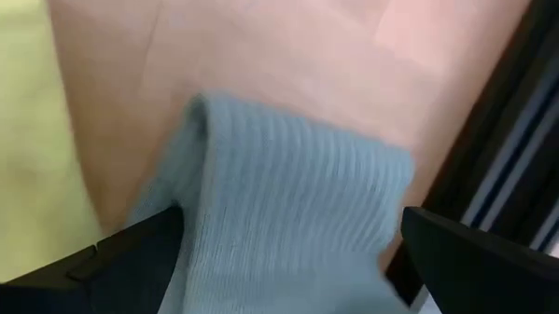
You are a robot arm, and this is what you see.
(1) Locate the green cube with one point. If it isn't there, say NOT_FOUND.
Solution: NOT_FOUND
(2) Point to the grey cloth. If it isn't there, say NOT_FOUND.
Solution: (x=287, y=184)
